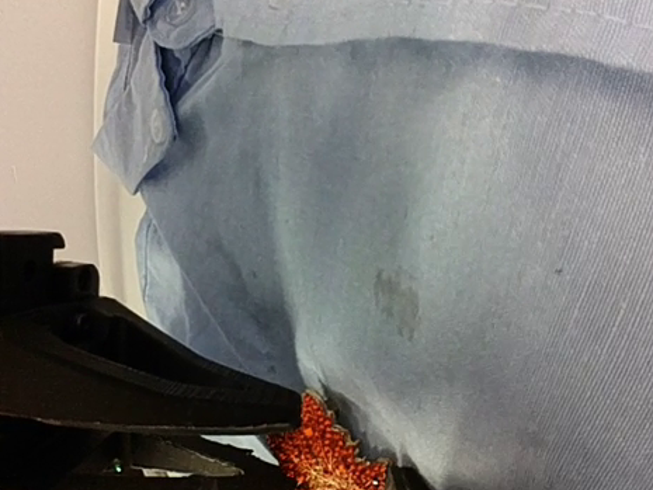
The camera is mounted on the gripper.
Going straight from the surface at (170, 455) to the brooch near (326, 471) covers 5.0 centimeters.
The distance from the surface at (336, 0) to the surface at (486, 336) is 6.3 centimeters.
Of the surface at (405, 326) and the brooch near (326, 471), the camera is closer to the surface at (405, 326).
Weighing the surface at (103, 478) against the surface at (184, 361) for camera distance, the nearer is the surface at (103, 478).
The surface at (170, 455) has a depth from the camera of 12.3 centimeters.
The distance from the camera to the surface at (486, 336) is 6.4 centimeters.
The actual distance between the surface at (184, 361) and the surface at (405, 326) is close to 7.6 centimeters.
